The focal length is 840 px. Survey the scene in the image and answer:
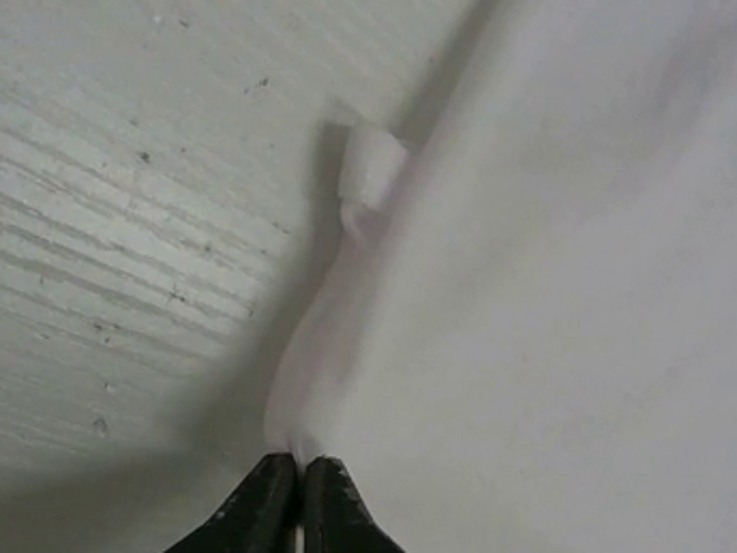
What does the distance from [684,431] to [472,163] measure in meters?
0.131

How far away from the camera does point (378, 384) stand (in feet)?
0.564

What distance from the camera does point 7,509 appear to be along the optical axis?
0.416ft

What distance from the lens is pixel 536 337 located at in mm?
210

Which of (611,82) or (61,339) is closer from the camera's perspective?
(61,339)

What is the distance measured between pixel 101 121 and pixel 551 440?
13.9 centimetres

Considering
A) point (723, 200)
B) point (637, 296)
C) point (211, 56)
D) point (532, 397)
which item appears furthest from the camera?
point (723, 200)

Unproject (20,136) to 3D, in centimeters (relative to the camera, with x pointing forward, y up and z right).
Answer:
(12.9, 2.1, -5.3)

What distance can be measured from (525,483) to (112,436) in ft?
0.373

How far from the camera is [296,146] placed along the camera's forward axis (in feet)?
0.538

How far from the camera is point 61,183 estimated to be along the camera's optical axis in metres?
0.133

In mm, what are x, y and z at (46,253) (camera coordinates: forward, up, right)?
(131, 3, -51)

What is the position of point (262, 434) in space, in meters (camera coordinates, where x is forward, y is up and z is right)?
(0.160, -0.031, -0.021)

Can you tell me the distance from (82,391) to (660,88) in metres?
0.180

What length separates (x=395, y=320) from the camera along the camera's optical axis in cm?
17.4

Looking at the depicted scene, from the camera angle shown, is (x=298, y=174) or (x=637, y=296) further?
(x=637, y=296)

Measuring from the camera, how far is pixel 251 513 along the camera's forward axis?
108 millimetres

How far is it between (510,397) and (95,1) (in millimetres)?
127

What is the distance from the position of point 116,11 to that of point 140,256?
39mm

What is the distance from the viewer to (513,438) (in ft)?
0.677

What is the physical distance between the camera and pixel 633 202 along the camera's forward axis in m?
0.234

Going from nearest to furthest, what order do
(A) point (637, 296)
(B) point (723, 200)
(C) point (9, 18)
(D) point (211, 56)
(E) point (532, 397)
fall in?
(C) point (9, 18), (D) point (211, 56), (E) point (532, 397), (A) point (637, 296), (B) point (723, 200)

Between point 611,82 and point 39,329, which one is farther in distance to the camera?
point 611,82
